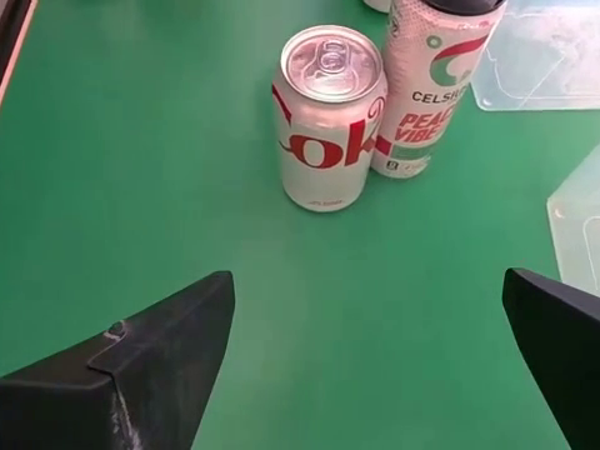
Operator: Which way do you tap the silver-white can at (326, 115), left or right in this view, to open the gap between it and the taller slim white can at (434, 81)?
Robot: Left.
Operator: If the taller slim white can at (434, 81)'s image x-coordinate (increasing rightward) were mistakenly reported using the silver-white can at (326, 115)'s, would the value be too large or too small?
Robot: Too small.
